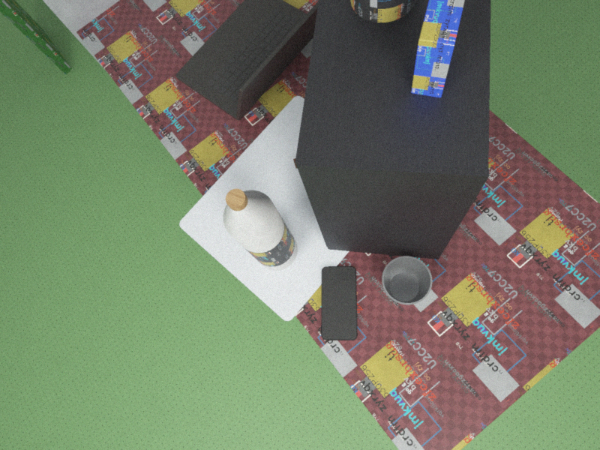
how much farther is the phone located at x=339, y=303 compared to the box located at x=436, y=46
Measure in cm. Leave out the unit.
42.6
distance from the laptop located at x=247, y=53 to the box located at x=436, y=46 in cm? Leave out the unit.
73.1
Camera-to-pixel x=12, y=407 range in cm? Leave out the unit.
176.2
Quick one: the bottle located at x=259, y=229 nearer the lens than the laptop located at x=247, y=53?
yes
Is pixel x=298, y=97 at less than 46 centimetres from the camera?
no
